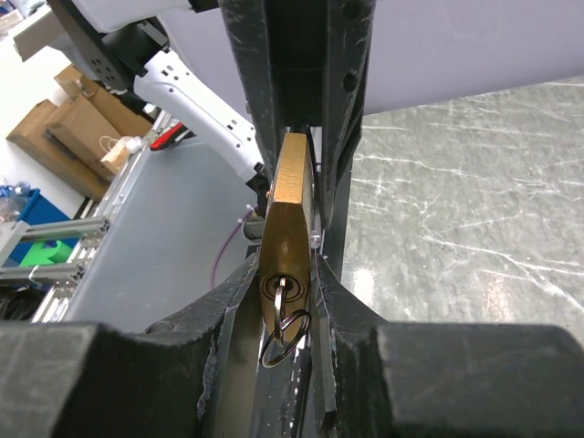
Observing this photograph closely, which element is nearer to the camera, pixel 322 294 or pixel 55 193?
pixel 322 294

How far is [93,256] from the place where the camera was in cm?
75.6

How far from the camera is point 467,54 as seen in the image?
63.7 cm

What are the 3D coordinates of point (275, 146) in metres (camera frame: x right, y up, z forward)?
(-0.013, 0.038, 0.196)

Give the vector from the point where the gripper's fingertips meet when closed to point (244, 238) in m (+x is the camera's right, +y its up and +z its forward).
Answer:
(-0.091, -0.020, 0.488)

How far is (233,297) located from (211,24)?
0.712 m

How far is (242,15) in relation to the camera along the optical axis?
0.543 feet

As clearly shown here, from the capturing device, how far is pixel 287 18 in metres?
0.177

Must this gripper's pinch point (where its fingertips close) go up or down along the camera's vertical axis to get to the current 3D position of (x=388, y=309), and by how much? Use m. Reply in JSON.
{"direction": "down", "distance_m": 0.104}

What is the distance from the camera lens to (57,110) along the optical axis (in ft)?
7.024

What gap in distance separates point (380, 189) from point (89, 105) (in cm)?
221.1

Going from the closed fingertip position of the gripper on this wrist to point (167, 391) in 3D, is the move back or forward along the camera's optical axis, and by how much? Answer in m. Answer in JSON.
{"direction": "back", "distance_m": 0.097}

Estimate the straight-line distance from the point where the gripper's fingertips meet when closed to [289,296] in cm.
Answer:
2.7

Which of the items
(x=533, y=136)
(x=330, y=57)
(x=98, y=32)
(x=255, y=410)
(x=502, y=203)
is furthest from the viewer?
(x=533, y=136)

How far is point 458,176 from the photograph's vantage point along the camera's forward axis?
56.3 centimetres

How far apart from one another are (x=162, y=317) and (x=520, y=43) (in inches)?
30.06

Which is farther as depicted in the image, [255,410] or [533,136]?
[533,136]

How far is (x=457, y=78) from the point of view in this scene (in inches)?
26.56

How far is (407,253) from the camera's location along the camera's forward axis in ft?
1.689

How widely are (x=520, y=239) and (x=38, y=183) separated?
8.305 ft

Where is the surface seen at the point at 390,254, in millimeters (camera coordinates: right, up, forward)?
(133, -54, 523)

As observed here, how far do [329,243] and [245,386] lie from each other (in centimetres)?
47.7

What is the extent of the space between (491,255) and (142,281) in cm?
58.0

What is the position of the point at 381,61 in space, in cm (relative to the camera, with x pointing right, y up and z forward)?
(15.7, 29.3, 67.4)

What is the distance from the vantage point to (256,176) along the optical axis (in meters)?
0.499

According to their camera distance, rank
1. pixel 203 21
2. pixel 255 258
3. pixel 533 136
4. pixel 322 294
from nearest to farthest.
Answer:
pixel 322 294, pixel 255 258, pixel 533 136, pixel 203 21

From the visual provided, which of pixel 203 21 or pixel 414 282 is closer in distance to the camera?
pixel 414 282
